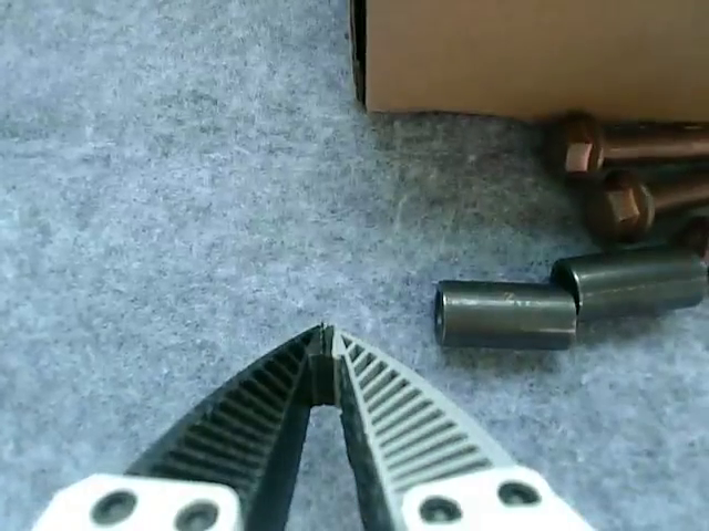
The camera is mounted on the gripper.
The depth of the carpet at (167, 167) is 15.2 cm.
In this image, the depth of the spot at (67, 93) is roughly 15.9 cm.
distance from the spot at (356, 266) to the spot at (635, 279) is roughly 7.2 cm
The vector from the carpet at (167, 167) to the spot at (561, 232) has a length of 11.8 cm.
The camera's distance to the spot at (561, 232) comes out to 14.3 cm.
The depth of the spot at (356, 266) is 14.3 cm.
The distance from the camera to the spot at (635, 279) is 12.6 cm.
